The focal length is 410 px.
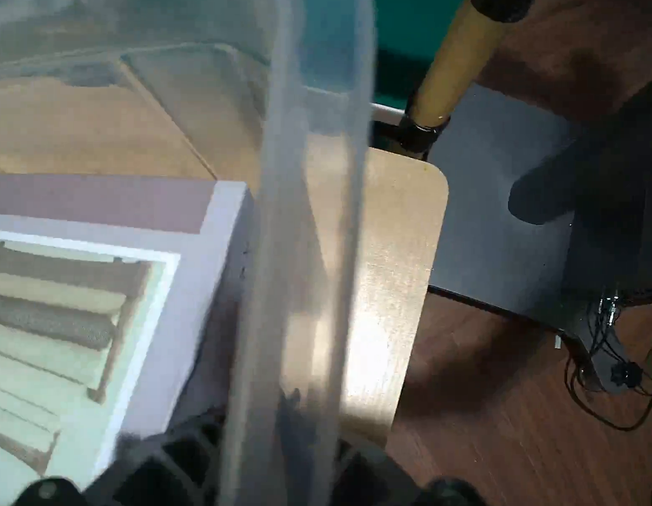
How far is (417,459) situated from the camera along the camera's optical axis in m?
1.015

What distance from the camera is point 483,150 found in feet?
3.677

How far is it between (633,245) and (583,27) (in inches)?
36.22

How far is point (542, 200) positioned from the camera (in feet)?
3.243

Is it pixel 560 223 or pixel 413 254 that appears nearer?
pixel 413 254

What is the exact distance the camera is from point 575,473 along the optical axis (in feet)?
3.464

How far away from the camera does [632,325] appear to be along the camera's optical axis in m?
1.166

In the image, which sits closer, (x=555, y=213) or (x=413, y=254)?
(x=413, y=254)

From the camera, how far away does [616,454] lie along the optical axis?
108.1cm

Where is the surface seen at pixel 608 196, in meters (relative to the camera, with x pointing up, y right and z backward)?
(0.130, 0.618, -0.884)

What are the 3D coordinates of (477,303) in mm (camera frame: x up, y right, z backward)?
(-127, 396, -1070)

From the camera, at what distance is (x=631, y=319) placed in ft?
3.837

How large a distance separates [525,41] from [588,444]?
1220 millimetres

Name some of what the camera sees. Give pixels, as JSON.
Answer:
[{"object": "magazine", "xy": [12, 366]}]

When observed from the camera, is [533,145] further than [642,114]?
Yes

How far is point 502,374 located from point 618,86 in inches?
40.56

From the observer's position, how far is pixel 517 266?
1063 millimetres

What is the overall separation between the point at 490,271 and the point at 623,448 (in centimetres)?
69.6
